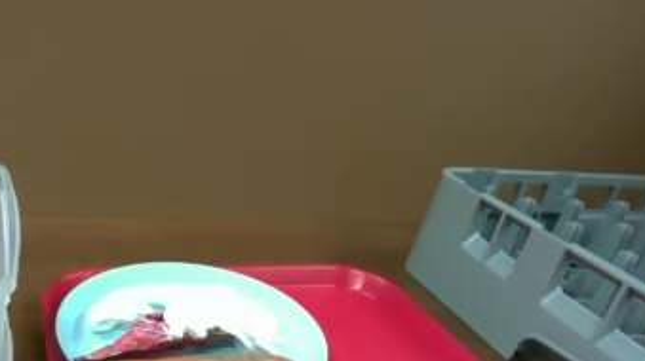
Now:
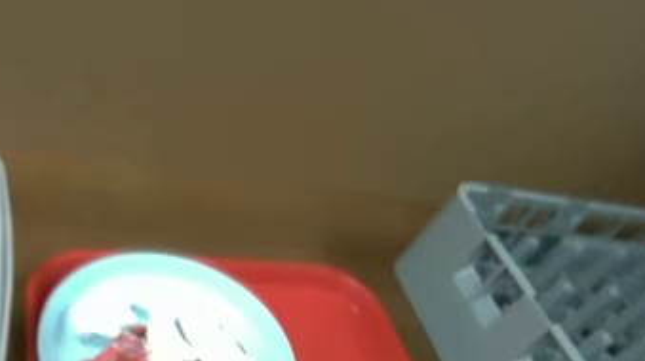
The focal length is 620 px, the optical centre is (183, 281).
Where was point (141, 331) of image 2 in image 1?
[159, 317]
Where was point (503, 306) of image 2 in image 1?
[516, 254]
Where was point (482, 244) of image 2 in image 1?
[479, 204]
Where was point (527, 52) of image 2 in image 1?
[474, 54]
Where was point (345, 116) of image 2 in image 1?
[323, 140]
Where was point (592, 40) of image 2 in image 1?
[529, 35]
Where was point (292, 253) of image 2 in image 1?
[300, 263]
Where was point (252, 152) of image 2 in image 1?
[244, 188]
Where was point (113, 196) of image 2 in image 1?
[118, 237]
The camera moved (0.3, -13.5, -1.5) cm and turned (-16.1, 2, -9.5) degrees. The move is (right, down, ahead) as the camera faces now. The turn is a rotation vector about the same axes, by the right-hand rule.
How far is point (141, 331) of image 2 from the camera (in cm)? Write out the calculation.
In image 1: (159, 317)
Lens distortion: small
Corrected for the turn = (159, 317) rotated by (16.1, -2, 9.5) degrees = (145, 135)
Disparity in y = 135 - 331 = -196 px
Pixels from centre = 135 - 281 = -146 px
Depth = (focal length · move down - pixels from centre · move ahead) / disparity = (620 · (-13.5) - (-146) · (-1.5)) / (-196) = (-8370 - 219) / (-196) = -8589 / (-196) = 43.8 cm
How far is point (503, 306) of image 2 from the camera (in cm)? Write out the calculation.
In image 1: (516, 254)
Lens distortion: small
Corrected for the turn = (516, 254) rotated by (16.1, -2, 9.5) degrees = (516, 132)
Disparity in y = 132 - 306 = -174 px
Pixels from centre = 132 - 281 = -149 px
Depth = (focal length · move down - pixels from centre · move ahead) / disparity = (620 · (-13.5) - (-149) · (-1.5)) / (-174) = (-8370 - 223.5) / (-174) = -8593.5 / (-174) = 49.4 cm
